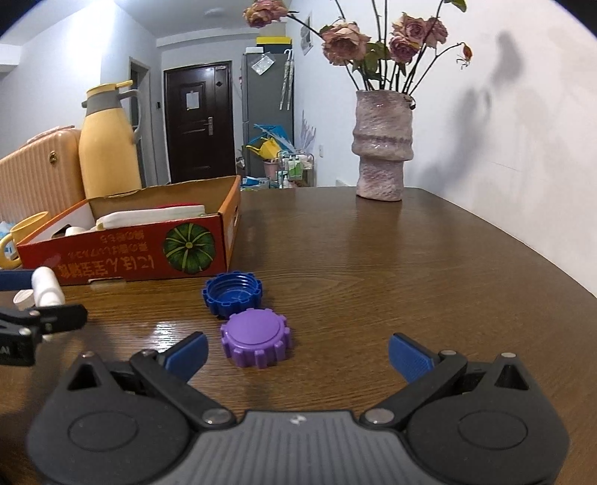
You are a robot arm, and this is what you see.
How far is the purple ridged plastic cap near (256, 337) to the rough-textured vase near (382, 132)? 47.1cm
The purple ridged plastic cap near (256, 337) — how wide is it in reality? 5.0cm
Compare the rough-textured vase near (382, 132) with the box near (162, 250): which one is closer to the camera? the box
